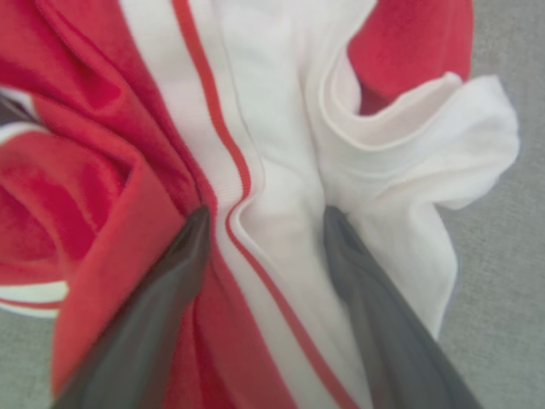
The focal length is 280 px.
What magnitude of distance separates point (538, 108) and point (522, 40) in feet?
0.087

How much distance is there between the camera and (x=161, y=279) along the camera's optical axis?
0.072 m

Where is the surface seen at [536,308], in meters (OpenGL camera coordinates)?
(0.106, -0.042, -0.105)

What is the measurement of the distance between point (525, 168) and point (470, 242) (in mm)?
36

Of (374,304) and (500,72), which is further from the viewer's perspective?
(500,72)

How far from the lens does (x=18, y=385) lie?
0.098 metres

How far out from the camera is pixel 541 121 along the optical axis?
0.098 metres

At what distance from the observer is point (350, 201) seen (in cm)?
9.4

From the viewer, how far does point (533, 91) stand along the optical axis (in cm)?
9.7

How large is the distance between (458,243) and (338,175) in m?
0.053

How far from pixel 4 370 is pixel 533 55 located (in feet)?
0.751

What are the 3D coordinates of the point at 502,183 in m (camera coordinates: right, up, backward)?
(0.086, 0.008, -0.098)

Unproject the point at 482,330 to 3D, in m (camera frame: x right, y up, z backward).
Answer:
(0.082, -0.049, -0.104)

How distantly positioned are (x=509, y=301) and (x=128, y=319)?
0.434ft

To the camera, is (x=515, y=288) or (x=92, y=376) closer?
(x=92, y=376)

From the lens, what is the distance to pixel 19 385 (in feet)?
0.321

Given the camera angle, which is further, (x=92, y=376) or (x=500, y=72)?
(x=500, y=72)

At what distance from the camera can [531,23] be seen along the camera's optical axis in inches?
3.74

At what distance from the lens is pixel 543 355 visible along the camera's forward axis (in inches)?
4.26

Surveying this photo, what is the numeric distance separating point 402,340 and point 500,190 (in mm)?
76

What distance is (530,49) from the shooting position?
0.314ft
